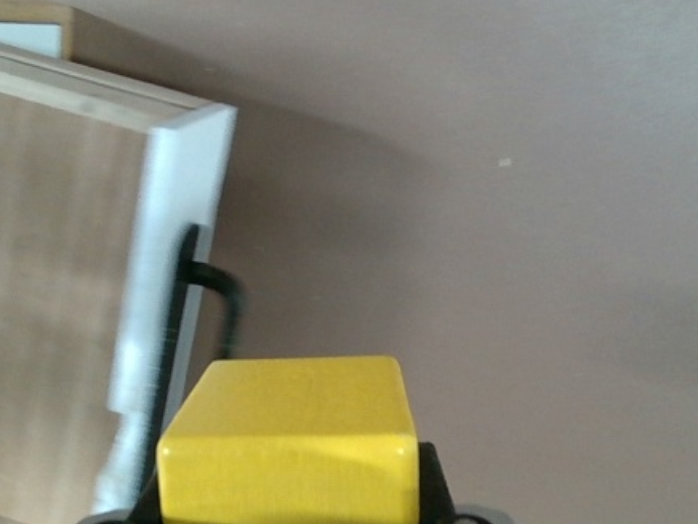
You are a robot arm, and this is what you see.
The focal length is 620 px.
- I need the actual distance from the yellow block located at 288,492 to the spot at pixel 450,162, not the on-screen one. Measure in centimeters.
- Roughly 32.9 cm.
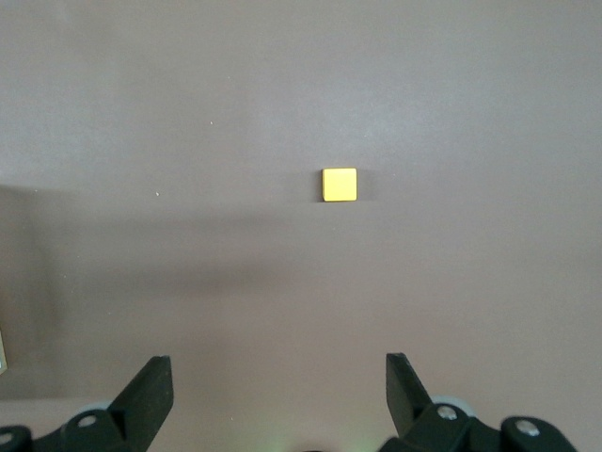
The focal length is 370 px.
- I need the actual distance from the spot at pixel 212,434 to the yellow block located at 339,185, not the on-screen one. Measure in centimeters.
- Roughly 54.0 cm.
